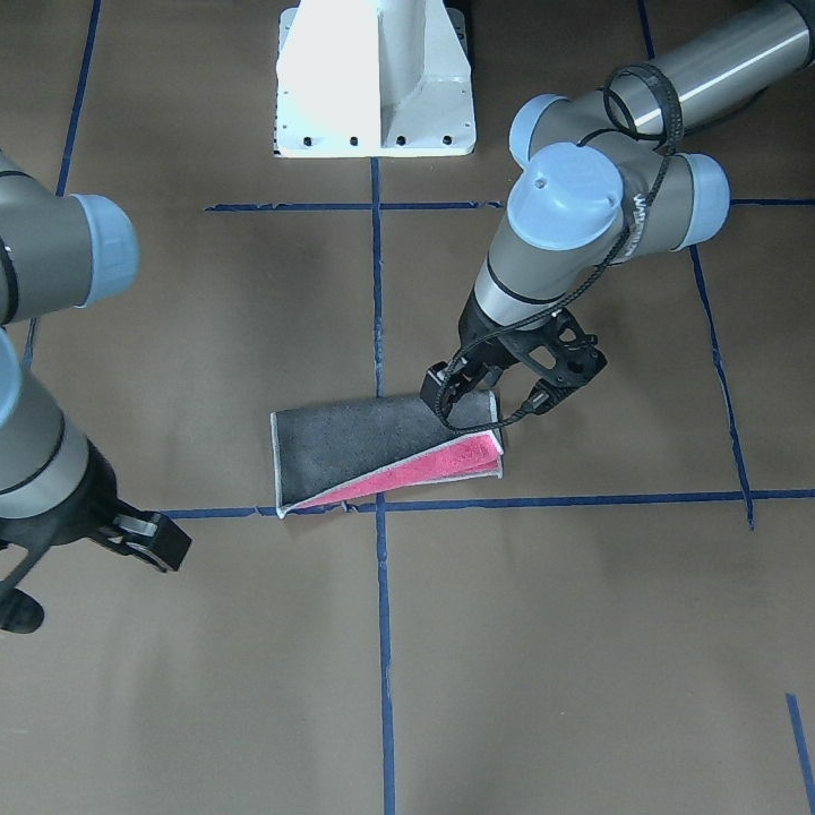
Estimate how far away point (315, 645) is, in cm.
77.4
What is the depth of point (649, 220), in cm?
60.1
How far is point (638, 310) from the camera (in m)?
0.951
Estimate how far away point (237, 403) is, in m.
0.878
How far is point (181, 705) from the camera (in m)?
0.747
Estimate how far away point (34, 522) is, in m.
0.503
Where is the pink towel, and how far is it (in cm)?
(329, 453), 85.0 cm
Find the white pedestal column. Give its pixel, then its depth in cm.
(355, 77), 100.5 cm
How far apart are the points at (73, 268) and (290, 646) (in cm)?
42.5
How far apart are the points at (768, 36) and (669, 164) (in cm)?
23.1
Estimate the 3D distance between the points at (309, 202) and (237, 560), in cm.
46.1
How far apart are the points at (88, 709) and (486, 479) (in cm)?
45.1
